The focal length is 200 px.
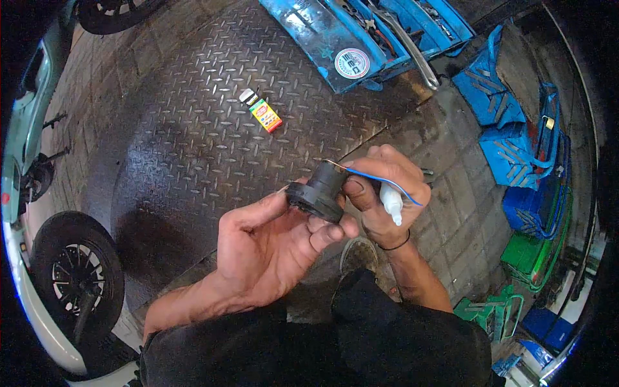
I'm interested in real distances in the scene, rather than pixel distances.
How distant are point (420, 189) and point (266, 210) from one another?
0.14 m

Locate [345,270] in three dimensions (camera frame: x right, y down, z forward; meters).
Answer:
(0.096, 0.200, 0.474)

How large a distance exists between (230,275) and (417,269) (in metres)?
0.24

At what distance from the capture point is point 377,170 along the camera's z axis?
0.16 m

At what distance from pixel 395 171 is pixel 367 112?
0.37 metres

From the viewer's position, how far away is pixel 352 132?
468 mm

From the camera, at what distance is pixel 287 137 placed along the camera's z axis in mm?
462

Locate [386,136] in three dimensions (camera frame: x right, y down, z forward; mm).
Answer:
(204, -142, 476)

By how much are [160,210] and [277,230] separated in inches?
18.70

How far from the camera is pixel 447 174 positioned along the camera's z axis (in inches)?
19.54

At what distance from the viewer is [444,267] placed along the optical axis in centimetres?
54.7

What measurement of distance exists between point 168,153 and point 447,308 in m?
0.75

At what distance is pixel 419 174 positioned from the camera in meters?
0.18

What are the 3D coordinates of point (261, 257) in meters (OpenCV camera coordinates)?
(-0.042, 0.060, 0.172)

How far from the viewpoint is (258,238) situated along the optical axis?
17.8 centimetres

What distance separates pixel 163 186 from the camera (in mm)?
457

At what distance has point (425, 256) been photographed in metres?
0.53

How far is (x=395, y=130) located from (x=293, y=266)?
450 mm
